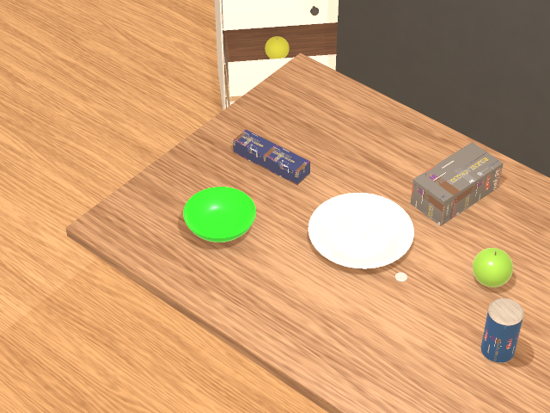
From the camera, how far is the plate @ (361, 231) (metres)?

2.46 metres

From the camera, how far is the spot at (188, 184) (metres)?

2.57 metres

From the camera, how far is the can @ (502, 330) (metres)?

2.14 metres

From the camera, how far is the box @ (455, 183) (metres)?

2.46 metres

From the camera, how far is the spot at (223, 255) (metres)?

2.42 metres

From the camera, how far is the spot at (457, 125) (metres)?

2.93 metres

Of the spot at (414, 256) and the spot at (467, 132), which one is farther from the camera?

the spot at (467, 132)

What distance separates the spot at (346, 395) from the camera (metres)?

2.16 metres

